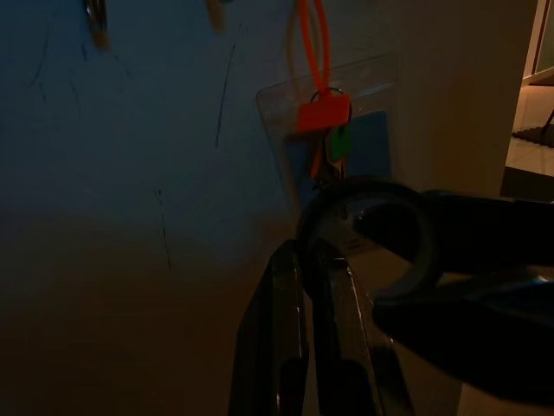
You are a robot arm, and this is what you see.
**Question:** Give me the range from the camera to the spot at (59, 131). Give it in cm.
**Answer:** about 12.5cm

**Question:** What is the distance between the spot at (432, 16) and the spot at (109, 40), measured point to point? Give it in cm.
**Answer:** about 17.4cm

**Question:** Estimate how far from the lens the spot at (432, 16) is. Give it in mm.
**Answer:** about 200mm

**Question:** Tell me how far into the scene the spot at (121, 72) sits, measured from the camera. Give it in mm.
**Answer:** about 130mm

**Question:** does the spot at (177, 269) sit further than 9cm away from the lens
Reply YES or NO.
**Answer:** YES

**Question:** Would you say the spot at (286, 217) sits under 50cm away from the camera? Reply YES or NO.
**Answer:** YES

